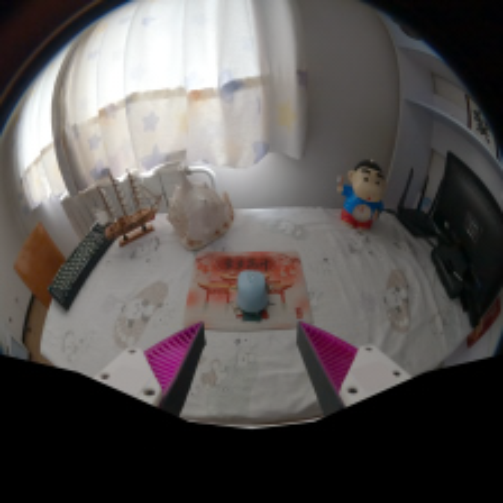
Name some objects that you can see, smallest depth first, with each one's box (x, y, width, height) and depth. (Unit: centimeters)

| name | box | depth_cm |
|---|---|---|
| light blue computer mouse | [238, 269, 29, 43] | 38.5 |
| red printed mouse pad | [184, 252, 128, 78] | 41.7 |
| wooden model sailboat | [97, 173, 65, 74] | 48.7 |
| cartoon boy figurine | [337, 159, 49, 70] | 50.7 |

